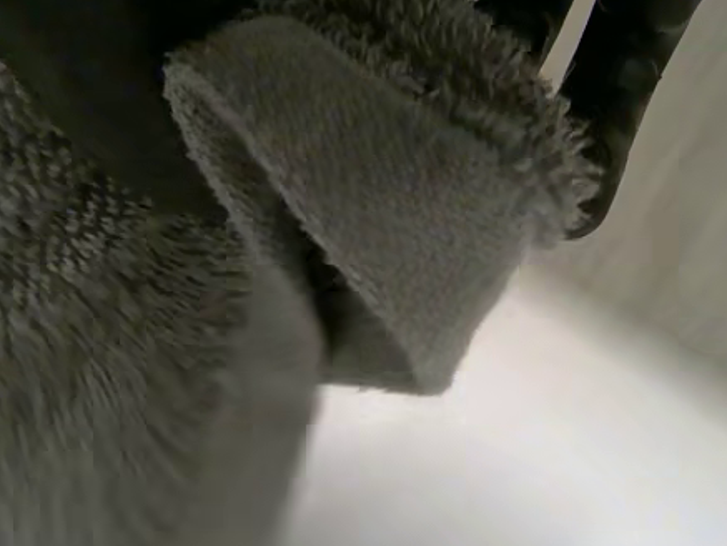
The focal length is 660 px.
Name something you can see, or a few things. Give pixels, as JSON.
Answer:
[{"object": "towel", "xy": [375, 188]}]

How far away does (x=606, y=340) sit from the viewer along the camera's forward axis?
1.866 feet

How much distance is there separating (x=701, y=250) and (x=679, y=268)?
2.3 cm

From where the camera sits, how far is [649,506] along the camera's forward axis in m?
0.356

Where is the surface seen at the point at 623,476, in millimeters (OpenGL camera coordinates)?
(144, -113, -373)

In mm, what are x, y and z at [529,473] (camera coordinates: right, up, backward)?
(86, -103, -346)

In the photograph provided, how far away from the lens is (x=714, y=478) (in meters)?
0.407

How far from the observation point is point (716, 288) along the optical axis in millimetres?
542

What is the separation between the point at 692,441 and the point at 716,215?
0.196 metres

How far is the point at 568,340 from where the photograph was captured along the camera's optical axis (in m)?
0.533

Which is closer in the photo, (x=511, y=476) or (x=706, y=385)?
(x=511, y=476)

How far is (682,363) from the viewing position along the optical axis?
56.4 centimetres

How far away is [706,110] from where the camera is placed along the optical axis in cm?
53.1

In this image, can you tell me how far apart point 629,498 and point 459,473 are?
9.9 cm

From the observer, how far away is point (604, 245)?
1.952ft

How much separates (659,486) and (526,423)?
0.080 metres
